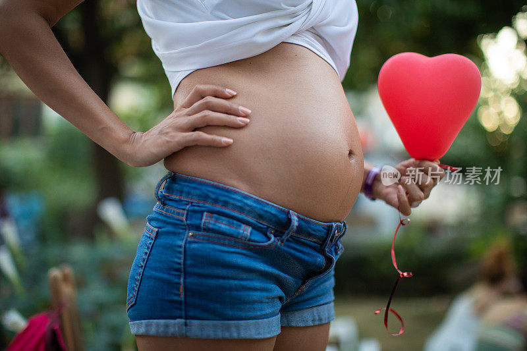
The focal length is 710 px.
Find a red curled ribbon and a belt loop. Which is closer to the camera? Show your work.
Red curled ribbon: at (401, 274), depth ≈ 118.9 cm
Belt loop: at (290, 227), depth ≈ 100.8 cm
Depths: 100.8 < 118.9
Answer: belt loop
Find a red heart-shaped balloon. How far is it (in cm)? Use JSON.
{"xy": [429, 99], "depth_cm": 122.2}
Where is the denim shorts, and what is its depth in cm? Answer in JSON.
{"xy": [229, 265], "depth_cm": 98.7}
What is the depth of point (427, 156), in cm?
125.7
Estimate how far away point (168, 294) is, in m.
0.990
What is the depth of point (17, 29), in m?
1.029
